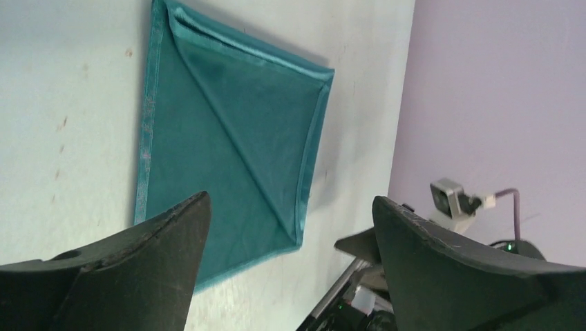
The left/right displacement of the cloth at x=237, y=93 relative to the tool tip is 1.9 inches left.
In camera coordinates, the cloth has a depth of 10.3 inches.
